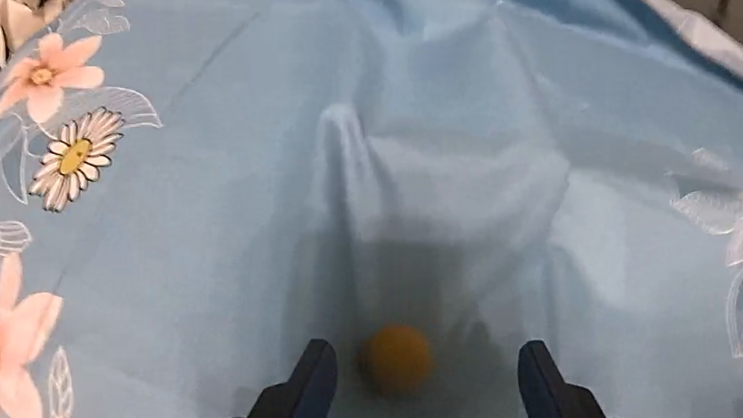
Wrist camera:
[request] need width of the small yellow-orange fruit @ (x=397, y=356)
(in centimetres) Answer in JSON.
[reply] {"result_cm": 2.6}
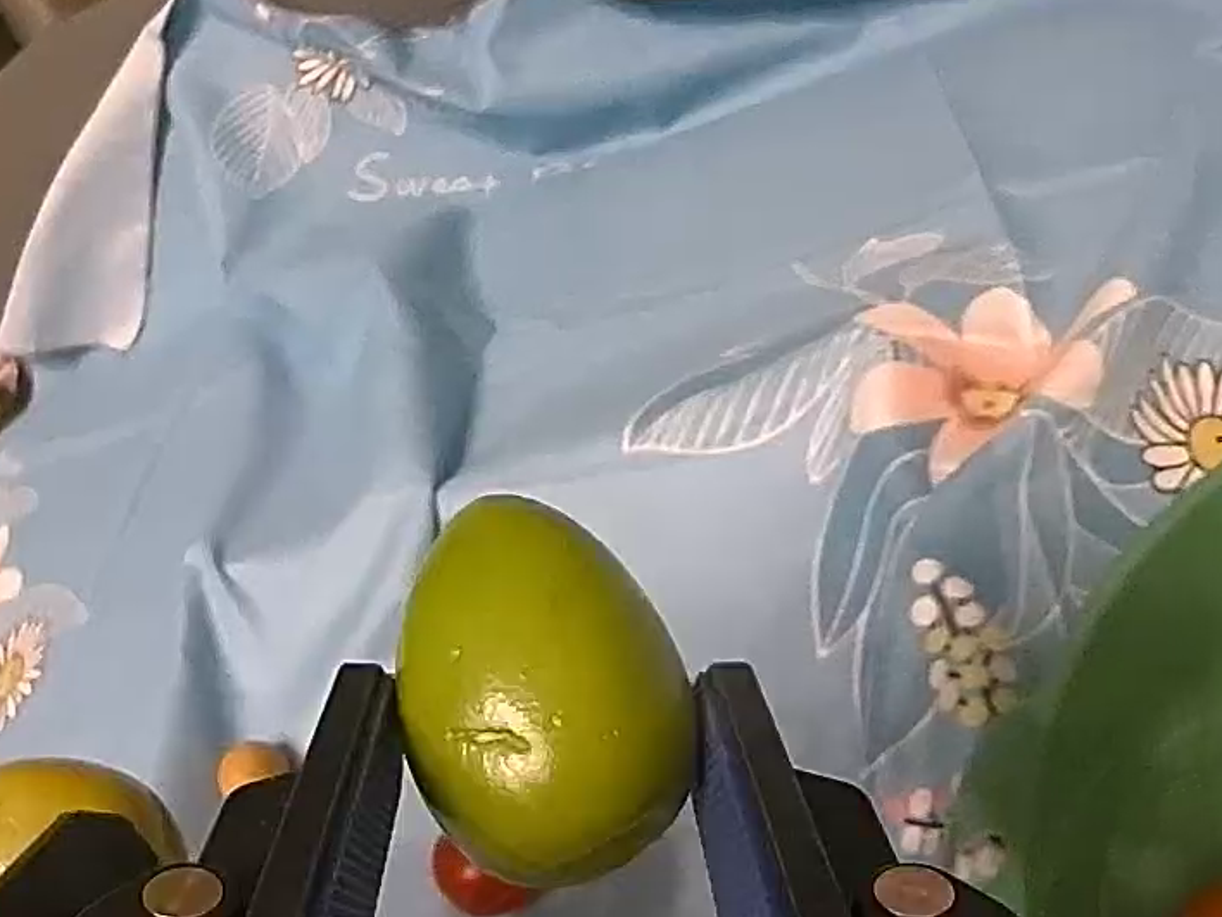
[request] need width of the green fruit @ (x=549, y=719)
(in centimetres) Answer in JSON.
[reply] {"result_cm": 3.1}
